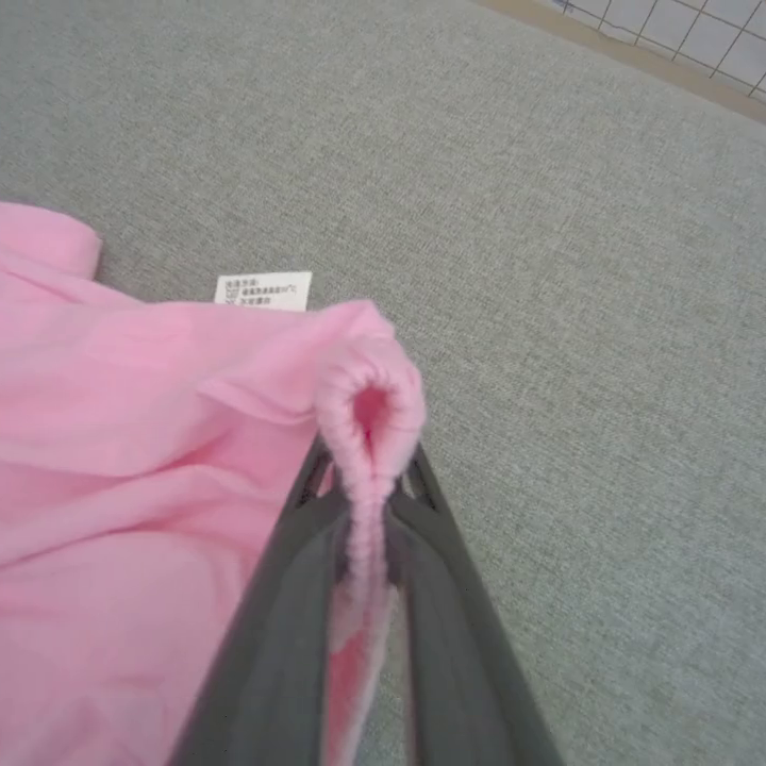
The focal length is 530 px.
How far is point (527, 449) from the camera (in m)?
0.162
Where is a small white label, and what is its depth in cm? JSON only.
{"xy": [264, 290], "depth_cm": 18.4}
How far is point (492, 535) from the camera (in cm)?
15.2
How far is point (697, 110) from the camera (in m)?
0.220
